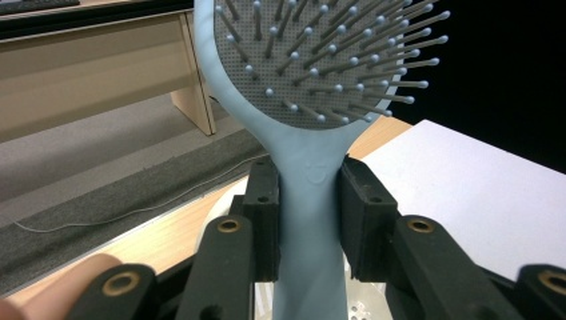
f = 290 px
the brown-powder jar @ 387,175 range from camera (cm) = Not visible
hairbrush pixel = 314,86
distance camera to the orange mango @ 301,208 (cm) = Can't see any orange mango
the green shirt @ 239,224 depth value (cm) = No green shirt in view
